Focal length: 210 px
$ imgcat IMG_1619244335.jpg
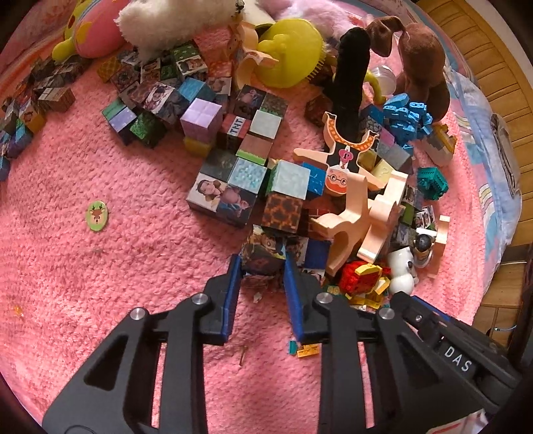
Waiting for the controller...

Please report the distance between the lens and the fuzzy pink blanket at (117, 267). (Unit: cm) roughly 12.0 cm
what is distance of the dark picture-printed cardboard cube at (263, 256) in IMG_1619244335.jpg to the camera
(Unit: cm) roughly 11.2 cm
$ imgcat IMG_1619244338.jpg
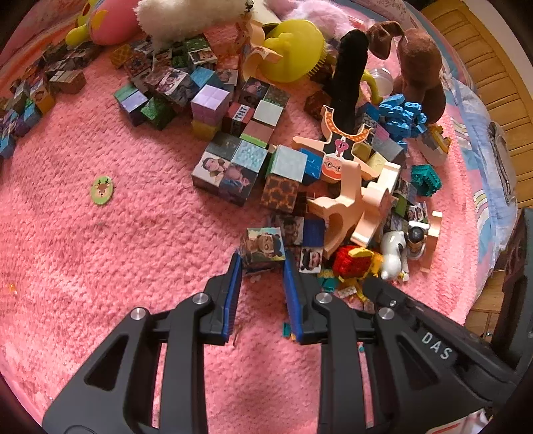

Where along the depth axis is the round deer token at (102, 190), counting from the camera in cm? roughly 12.6 cm
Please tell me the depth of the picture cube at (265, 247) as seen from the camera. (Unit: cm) roughly 11.4 cm
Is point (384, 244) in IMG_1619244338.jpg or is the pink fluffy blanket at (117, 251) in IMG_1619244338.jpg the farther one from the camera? point (384, 244) in IMG_1619244338.jpg
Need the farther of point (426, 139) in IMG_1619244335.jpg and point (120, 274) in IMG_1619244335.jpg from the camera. point (426, 139) in IMG_1619244335.jpg
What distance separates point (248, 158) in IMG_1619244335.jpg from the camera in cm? roughly 13.4 cm
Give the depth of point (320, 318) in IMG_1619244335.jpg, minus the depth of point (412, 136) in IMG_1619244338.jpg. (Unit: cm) -12.7 cm
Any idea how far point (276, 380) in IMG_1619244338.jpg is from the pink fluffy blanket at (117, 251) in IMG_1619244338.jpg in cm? roughly 16.5 cm
